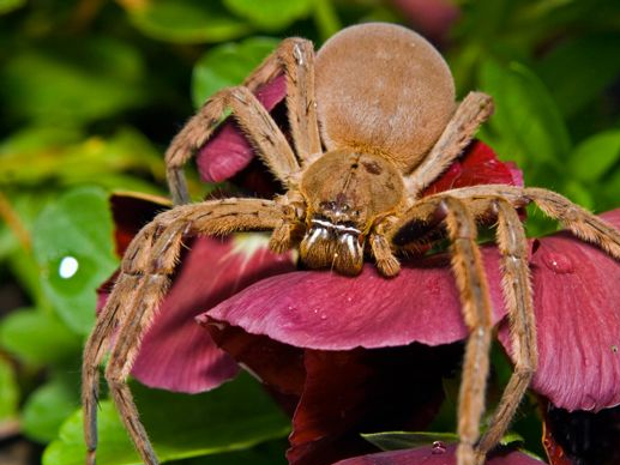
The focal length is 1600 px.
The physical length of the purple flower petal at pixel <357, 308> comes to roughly 3.9 centimetres.
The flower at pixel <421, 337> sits 19.9 centimetres from the camera.
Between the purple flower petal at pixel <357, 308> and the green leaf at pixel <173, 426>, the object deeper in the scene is the green leaf.
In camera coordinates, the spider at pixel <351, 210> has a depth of 24.5 centimetres.
